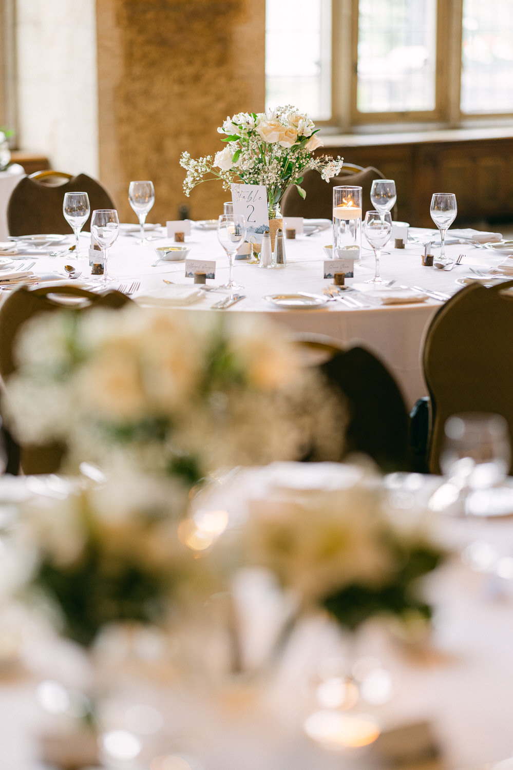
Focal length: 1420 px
depth of the folded napkin at [172, 295] (metres): 3.20
range to the wine glass at [231, 241] (metres): 3.28
distance camera to the candle holder (metres): 3.63
distant one of point [468, 496], the table number card at [252, 208]: table number card at [252, 208]
nearer the camera, point [109, 539] or point [40, 223]: point [109, 539]
camera-to-point [108, 401] distance (metres): 1.80
